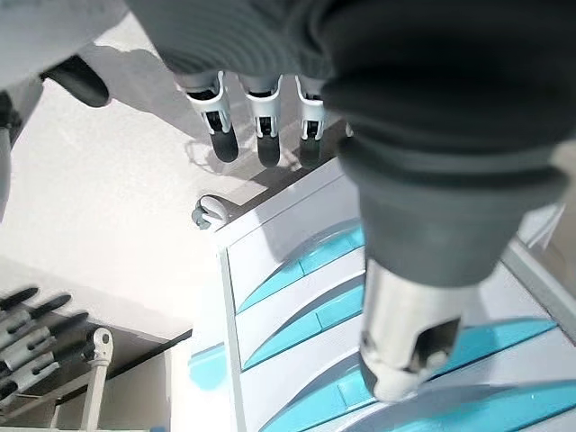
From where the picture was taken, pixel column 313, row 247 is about 555 mm away.
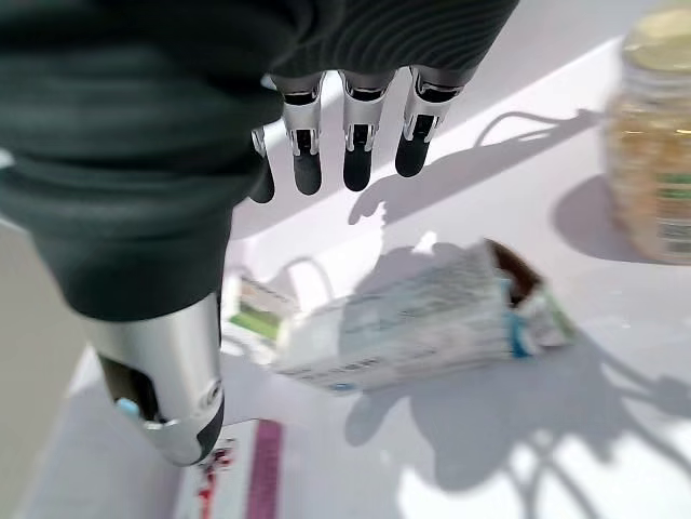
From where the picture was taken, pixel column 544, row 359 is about 139 mm away.
